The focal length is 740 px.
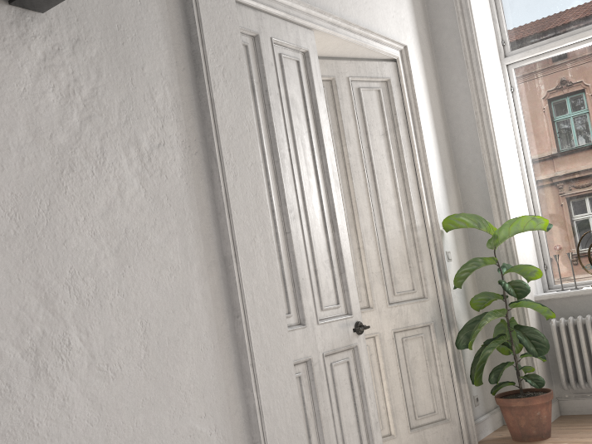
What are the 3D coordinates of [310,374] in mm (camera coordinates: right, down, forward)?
(78, 804, 3857)

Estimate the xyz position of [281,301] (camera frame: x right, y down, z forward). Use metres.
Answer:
(-0.07, 0.40, 3.73)

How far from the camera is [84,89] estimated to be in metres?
2.93

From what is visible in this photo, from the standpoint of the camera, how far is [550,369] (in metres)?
5.78

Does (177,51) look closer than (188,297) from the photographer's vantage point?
No

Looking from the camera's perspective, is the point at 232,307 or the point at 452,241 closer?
the point at 232,307

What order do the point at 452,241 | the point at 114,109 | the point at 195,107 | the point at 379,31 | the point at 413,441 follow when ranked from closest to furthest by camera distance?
the point at 114,109, the point at 195,107, the point at 413,441, the point at 379,31, the point at 452,241

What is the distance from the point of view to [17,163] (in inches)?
102

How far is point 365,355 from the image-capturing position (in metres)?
4.33

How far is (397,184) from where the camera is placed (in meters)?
5.26

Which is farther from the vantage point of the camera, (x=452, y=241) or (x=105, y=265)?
(x=452, y=241)

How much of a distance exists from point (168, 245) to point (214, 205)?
1.26 feet

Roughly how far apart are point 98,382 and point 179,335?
0.47 metres

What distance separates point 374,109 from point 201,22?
1968 mm

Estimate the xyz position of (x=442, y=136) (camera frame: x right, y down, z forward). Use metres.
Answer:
(1.15, -0.67, 5.87)

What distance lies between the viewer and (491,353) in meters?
5.78

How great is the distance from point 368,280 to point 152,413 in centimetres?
237

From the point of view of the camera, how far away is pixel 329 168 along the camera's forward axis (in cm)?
440

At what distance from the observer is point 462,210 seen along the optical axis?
5.90 meters

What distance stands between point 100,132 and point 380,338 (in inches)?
105

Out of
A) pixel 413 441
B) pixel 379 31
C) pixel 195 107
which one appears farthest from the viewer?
pixel 379 31

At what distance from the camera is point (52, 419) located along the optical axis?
251 cm

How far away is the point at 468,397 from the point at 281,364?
2.14m
